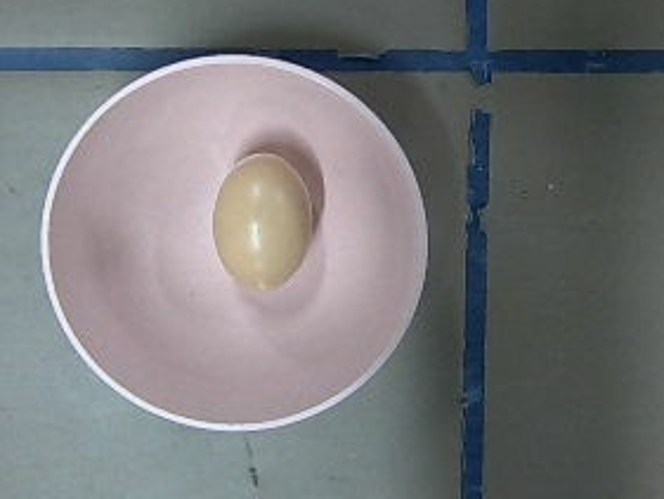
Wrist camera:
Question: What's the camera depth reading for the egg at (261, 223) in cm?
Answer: 45.7

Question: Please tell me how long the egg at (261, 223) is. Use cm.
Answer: 5.9

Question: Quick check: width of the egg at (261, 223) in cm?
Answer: 4.2

